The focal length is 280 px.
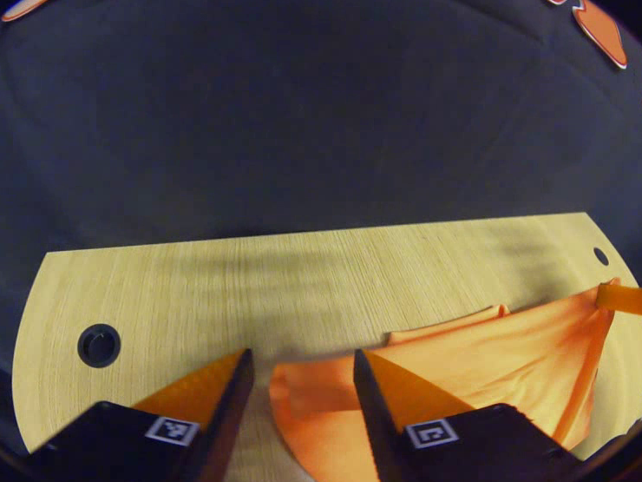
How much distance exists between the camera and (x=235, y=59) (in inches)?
5.67

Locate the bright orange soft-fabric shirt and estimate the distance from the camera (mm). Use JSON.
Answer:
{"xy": [495, 359], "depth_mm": 227}

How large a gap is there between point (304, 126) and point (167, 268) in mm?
237

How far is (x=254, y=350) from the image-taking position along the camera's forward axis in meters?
0.238

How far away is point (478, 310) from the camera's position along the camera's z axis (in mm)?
285

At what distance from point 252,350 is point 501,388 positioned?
25.9 cm

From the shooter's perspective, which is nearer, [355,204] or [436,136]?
[436,136]

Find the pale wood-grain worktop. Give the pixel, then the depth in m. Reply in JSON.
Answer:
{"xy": [167, 288], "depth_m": 0.273}

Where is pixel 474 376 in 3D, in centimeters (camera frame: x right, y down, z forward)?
(15.6, 15.3, 21.6)

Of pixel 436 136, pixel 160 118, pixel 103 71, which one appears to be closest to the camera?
pixel 103 71

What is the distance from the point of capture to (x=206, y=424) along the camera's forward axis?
0.230 feet

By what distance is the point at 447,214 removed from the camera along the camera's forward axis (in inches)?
14.40

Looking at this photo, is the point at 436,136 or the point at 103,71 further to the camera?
the point at 436,136

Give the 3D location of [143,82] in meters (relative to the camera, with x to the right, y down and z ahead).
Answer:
(-0.126, -0.132, 0.138)

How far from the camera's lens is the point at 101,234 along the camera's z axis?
0.274 m

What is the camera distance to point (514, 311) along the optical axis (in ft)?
0.929

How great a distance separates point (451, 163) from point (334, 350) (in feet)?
0.825

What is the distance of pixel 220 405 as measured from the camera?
0.284ft

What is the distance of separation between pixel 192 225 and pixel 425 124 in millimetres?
276
